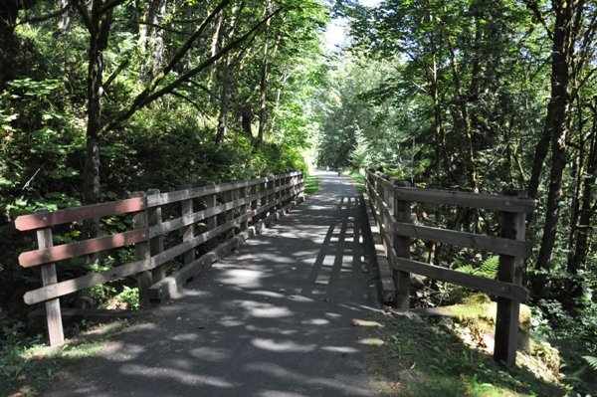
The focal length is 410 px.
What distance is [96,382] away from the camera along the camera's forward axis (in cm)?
328

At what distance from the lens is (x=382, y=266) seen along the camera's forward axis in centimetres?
623

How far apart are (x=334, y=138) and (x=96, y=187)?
62.7 metres

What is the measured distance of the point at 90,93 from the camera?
19.9 ft

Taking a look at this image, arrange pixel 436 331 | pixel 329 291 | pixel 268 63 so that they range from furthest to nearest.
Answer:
pixel 268 63, pixel 329 291, pixel 436 331

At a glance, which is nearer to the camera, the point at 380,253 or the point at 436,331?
the point at 436,331

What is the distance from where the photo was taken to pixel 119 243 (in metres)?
4.59

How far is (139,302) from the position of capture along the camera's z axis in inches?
197

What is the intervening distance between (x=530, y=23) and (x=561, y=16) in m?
1.78

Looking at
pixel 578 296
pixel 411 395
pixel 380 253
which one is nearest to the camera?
pixel 411 395

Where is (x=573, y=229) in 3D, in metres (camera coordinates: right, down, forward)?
(6.22, 0.70, 9.37)

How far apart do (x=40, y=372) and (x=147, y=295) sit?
5.46 feet

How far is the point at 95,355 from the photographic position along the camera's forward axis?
12.2ft

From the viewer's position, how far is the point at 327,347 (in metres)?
3.93

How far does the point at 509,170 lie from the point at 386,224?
5.34 meters

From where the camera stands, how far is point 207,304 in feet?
16.7

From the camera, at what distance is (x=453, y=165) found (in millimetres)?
12578

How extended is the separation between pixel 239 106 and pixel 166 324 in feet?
52.9

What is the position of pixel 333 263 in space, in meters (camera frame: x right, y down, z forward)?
(0.63, 1.14, 7.33)

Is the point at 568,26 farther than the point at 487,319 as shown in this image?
Yes

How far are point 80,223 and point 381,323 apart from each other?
5.53m

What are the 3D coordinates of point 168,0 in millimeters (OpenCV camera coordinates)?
(-5178, -7897, 16516)

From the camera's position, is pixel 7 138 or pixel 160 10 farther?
pixel 160 10
